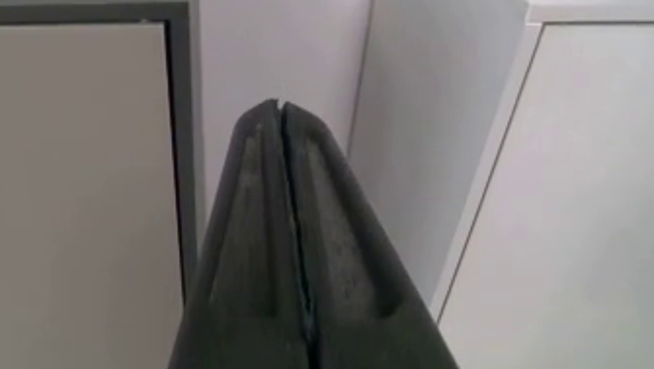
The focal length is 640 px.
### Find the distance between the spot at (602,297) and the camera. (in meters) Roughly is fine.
0.47

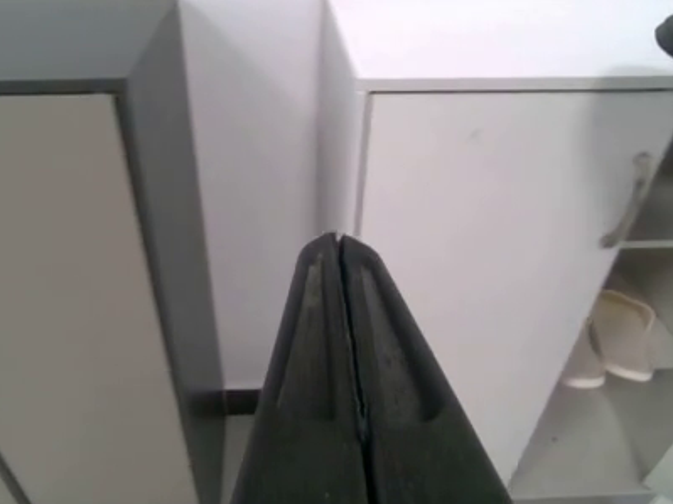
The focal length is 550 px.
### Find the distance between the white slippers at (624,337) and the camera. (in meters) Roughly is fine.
0.70

